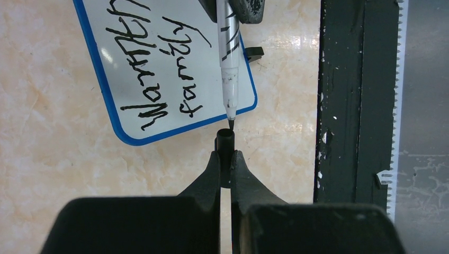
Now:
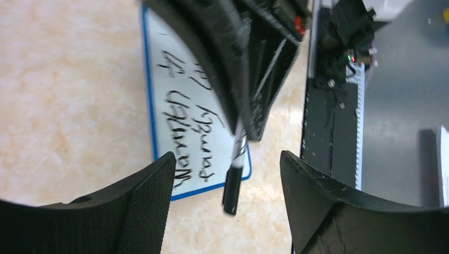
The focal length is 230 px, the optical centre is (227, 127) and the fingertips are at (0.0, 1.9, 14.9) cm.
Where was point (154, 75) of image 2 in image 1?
out of view
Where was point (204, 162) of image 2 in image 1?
[185, 93]
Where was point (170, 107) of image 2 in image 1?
[119, 21]
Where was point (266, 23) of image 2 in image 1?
out of view
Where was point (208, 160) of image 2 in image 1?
[192, 89]
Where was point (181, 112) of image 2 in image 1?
[138, 28]
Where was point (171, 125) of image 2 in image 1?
[124, 46]
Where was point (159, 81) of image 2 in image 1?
out of view
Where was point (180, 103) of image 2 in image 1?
[134, 15]
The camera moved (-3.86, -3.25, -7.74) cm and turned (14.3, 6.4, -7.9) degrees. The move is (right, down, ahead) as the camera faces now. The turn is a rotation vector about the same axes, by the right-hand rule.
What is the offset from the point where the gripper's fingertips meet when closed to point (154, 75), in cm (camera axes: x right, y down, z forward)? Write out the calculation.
Same point in image 1: out of view, so can't triangulate
Depth by eye: about 27.5 cm
Right of the camera: about -8.9 cm
Down from the camera: about -6.2 cm
From the fingertips = (right, down, depth) - fingertips = (-8.9, -6.2, 27.5) - (0.0, 1.9, 14.9) = (-8.9, -8.1, 12.6) cm
Between the fingers? no
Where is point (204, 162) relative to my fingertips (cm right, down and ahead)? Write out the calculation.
Same point in image 1: (185, 93)
Lens distortion: small
With the camera's turn undone = (185, 93) rotated by (-14.3, -6.4, 7.9) degrees = (159, 143)
Shift in x = 159 - 204 = -45 px
Pixels from centre = 159 - 227 = -68 px
Depth = (focal length * move right - pixels from centre * move ahead) / shift = (230 * (-3.86) - (-68) * (-7.74)) / (-45) = (-887.8 - 526.32) / (-45) = -1414.12 / (-45) = 31.4 cm
Right of the camera: about -3.2 cm
Down from the camera: about 4.9 cm
From the fingertips = (right, down, depth) - fingertips = (-3.2, 4.9, 31.4) - (0.0, 1.9, 14.9) = (-3.2, 3.0, 16.5) cm
Between the fingers? no
